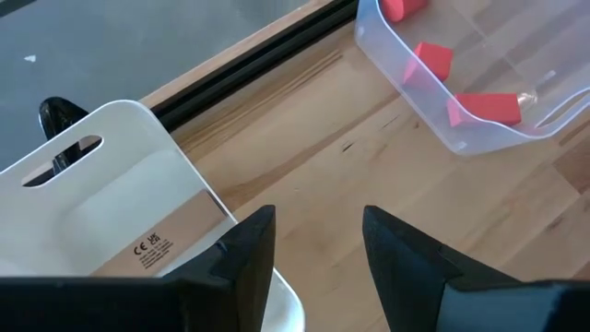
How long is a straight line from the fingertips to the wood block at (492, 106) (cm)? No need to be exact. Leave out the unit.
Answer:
25
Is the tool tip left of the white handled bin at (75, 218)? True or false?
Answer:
false
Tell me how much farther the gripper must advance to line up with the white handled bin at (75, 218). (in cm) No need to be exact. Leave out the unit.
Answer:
13
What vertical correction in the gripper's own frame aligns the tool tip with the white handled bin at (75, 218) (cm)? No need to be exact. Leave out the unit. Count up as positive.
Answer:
-7
